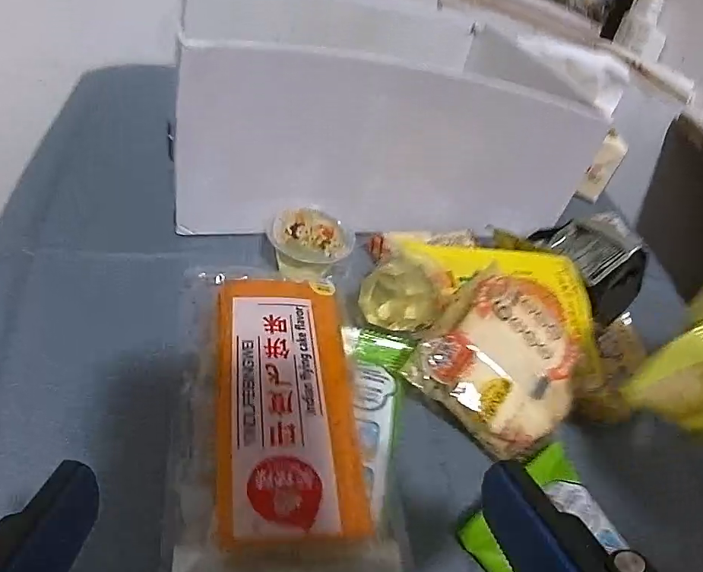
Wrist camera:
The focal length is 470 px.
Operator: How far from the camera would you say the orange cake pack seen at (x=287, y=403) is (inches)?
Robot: 6.8 inches.
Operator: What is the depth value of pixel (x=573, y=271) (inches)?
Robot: 11.1 inches.
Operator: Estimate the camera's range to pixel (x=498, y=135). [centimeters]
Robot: 26.7 centimeters.
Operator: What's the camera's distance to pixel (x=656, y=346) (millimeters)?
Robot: 319 millimeters.
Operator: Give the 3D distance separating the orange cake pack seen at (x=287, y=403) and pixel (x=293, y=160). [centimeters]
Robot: 13.5 centimeters.
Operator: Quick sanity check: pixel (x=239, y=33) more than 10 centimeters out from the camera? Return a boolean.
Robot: True
